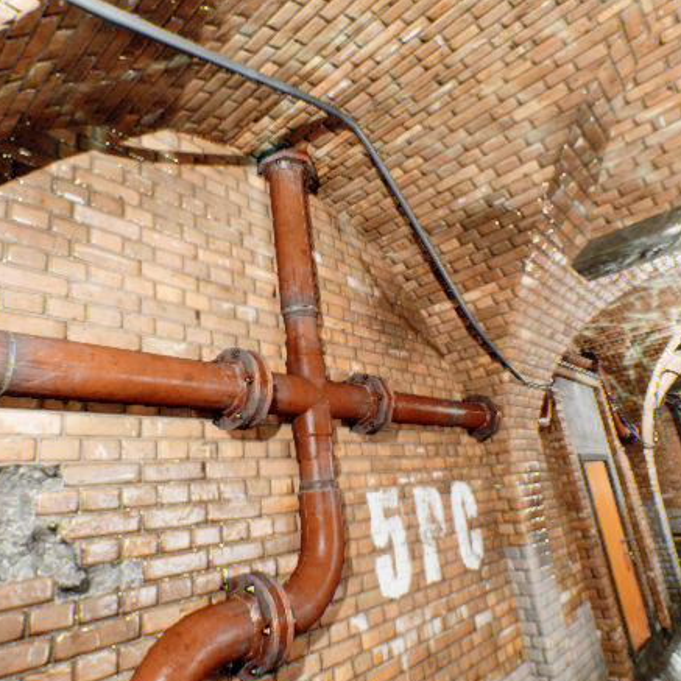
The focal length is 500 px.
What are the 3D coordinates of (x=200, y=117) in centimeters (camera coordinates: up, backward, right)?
(119, -262, -75)

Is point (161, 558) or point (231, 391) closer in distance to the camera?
point (161, 558)

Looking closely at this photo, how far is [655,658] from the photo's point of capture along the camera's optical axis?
6.09 metres

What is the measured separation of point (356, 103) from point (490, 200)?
1194 millimetres

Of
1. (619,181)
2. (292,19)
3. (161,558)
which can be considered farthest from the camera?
(619,181)

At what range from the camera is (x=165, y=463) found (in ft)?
6.80

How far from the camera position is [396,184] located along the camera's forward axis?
3191mm

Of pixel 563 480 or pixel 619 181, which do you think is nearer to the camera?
pixel 619 181

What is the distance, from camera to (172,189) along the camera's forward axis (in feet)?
8.34

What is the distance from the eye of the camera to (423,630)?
3.07 m

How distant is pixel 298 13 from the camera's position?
2135 millimetres

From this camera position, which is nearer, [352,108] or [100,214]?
[100,214]

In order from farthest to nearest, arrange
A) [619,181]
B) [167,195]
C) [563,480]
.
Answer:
[563,480]
[619,181]
[167,195]

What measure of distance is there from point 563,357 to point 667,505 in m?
12.5

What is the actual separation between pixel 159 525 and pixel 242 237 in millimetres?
1606

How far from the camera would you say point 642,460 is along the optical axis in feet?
27.0

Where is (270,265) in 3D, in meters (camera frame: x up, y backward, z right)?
(0.45, -2.96, -0.43)

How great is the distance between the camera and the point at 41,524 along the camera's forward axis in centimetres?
165

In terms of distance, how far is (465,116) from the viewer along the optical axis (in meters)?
2.97

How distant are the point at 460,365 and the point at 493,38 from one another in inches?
98.5

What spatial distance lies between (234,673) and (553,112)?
327 centimetres

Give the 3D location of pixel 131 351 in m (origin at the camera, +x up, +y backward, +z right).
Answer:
(-0.04, -1.93, -0.83)

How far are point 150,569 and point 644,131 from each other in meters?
3.63
